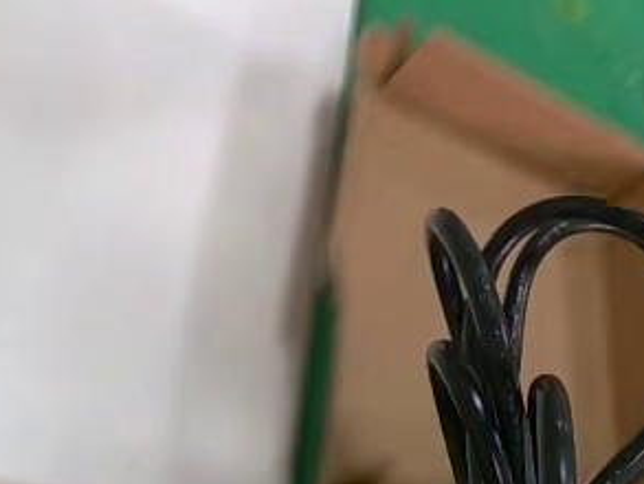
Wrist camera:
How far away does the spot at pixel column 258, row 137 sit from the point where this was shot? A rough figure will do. Around 0.45 meters.
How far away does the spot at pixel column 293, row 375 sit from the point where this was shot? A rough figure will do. Around 0.39 meters.
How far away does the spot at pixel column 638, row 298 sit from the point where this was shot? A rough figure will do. Around 0.49 meters.
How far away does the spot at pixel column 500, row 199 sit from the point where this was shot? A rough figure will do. Around 0.50 meters.
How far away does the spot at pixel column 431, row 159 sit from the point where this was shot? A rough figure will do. Around 0.49 meters.
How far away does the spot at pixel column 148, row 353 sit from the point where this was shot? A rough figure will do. Around 0.37 meters.
